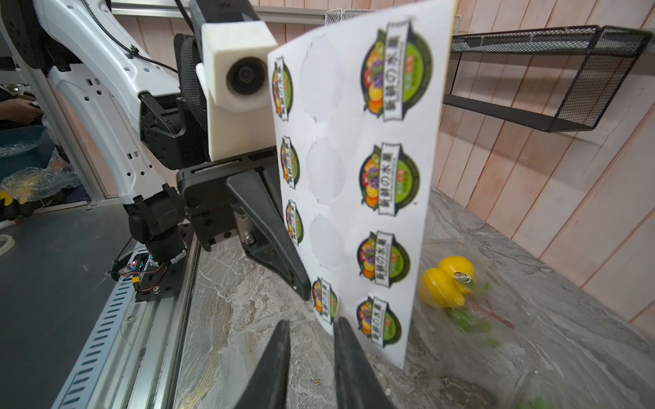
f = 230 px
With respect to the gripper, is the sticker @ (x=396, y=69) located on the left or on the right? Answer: Right.
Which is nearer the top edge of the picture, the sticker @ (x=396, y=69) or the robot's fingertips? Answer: The sticker @ (x=396, y=69).
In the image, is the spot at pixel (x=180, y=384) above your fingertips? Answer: No.
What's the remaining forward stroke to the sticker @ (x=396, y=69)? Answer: About 0.006 m.
